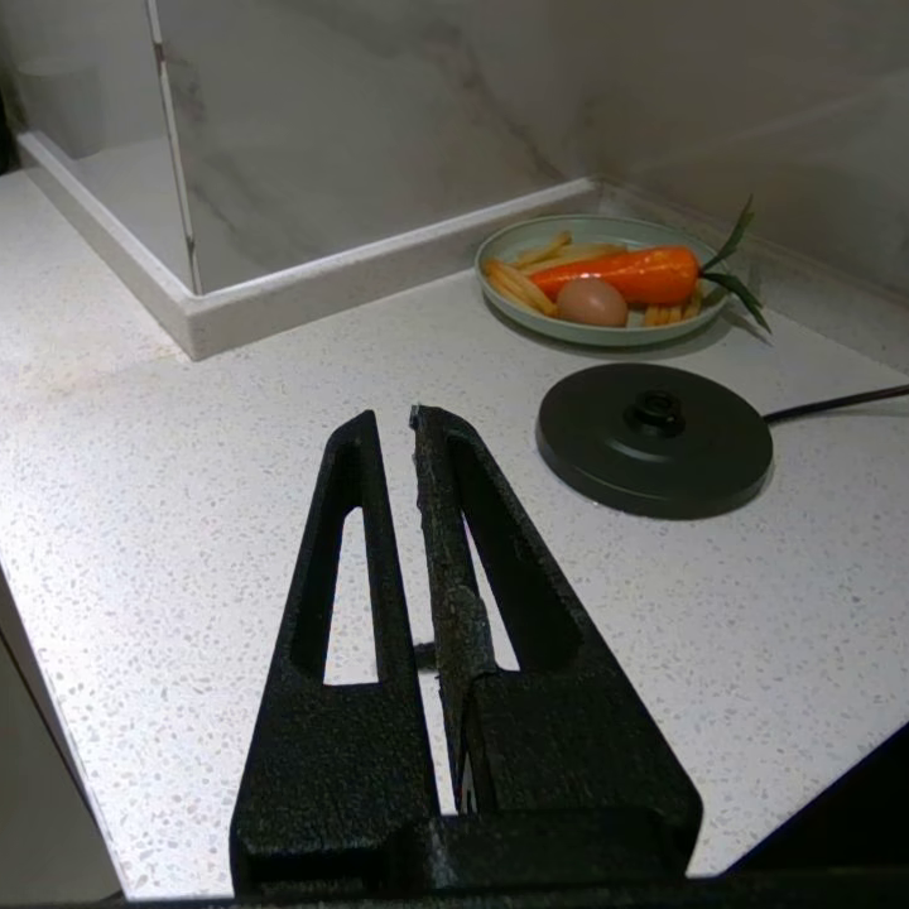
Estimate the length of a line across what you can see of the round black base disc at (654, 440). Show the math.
Physical size ~ 13.1 cm
Edge pixels: (538, 421), (771, 460)
Apparent size = sqrt((771 - 538)**2 + (460 - 421)**2) = 236 px
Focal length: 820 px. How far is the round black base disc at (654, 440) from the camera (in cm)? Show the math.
Distance = focal length * physical size / apparent size = 820 * 13.1 / 236 = 45.5 cm
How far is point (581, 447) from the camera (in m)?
0.472
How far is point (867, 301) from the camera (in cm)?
56.7
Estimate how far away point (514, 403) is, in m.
0.531
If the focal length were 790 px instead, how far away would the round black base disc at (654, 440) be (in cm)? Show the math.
Distance = focal length * physical size / apparent size = 790 * 13.1 / 236 = 43.9 cm
